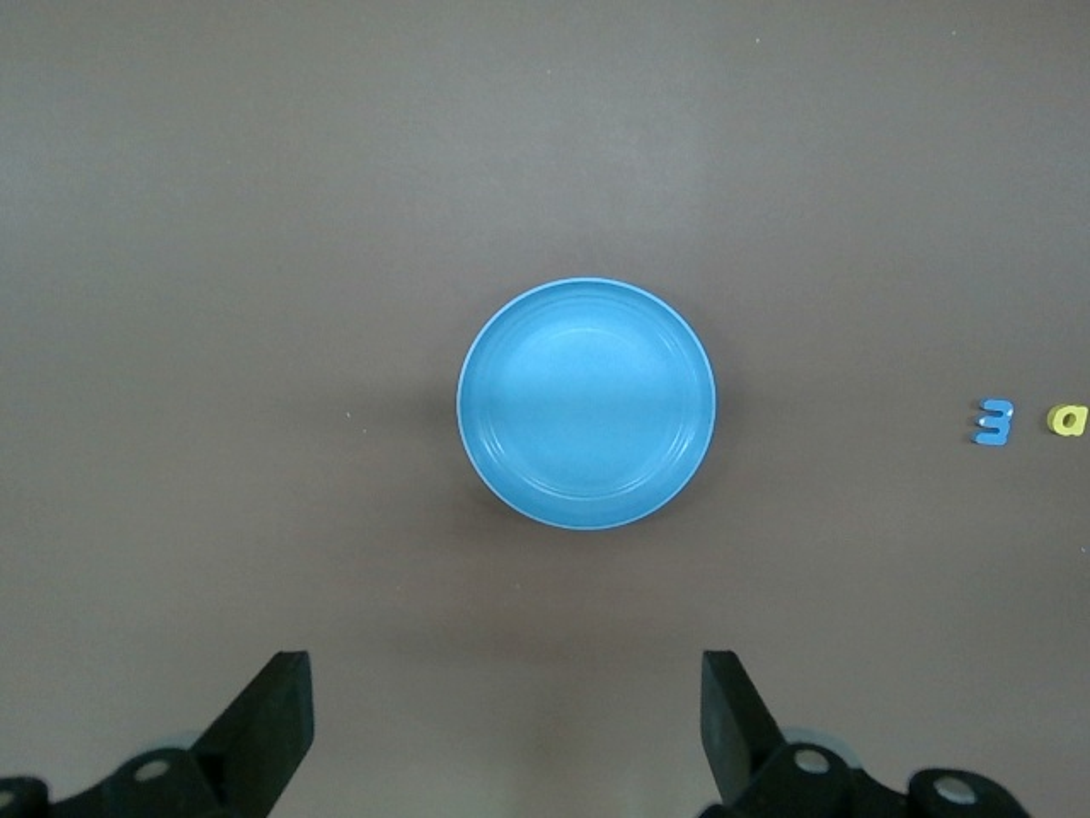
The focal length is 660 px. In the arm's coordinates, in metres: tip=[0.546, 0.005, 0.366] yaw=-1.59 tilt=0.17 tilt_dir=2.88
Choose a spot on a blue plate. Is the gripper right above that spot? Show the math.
Blue plate: at (585, 387)
Spot straight below the gripper: (556, 377)
Offset right in the picture ~ 0.022 m
Offset up in the picture ~ -0.009 m
Picture right, in the arm's axes = (cos(yaw), sin(yaw)) = (cos(-1.59), sin(-1.59)) = (-0.019, -1.000)
Picture up, in the arm's axes = (-sin(yaw), cos(yaw)) = (1.000, -0.019)
Move = offset right * picture right + offset up * picture up = 0.022 * (-0.019, -1.000) + (-0.009) * (1.000, -0.019) = (-0.009, -0.022) m
Target = tip + move = (0.546, 0.005) + (-0.009, -0.022) = (0.537, -0.017) m
Distance to move = sqrt((-0.009)**2 + (-0.022)**2) = 0.024 m
Lined up (within 0.02 m)? 0.024 >= 0.02, so no
